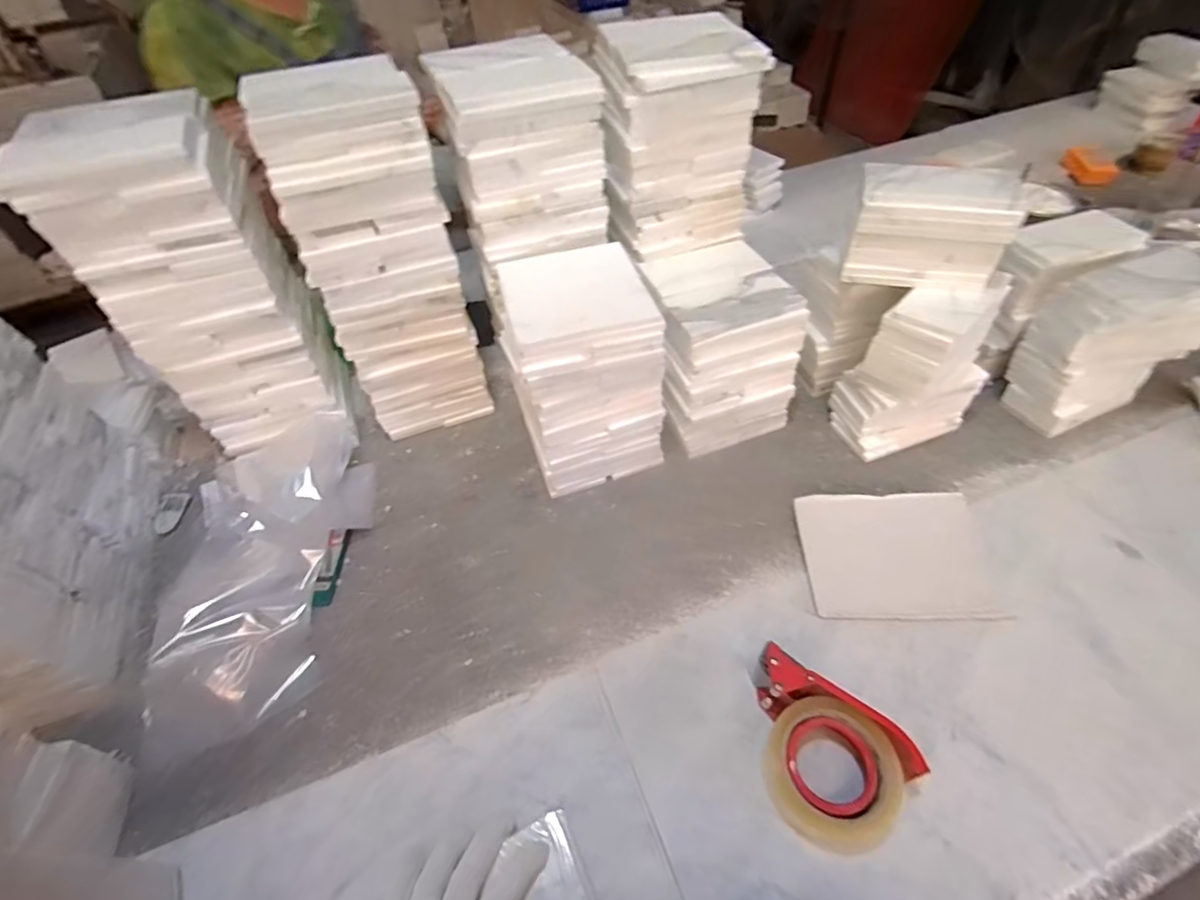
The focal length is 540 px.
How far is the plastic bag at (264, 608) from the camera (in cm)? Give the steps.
Endpoints: (324, 412), (187, 756)
Actual size ~ 41.1 cm
Apparent size = sqrt((324 - 187)**2 + (756 - 412)**2) = 370 px
Depth = focal length * actual size / apparent size = 540 * 41.1 / 370 = 60.0 cm
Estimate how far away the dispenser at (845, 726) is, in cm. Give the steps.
Endpoints: (758, 659), (929, 772)
Actual size ~ 17.2 cm
Apparent size = sqrt((929 - 758)**2 + (772 - 659)**2) = 205 px
Depth = focal length * actual size / apparent size = 540 * 17.2 / 205 = 45.3 cm
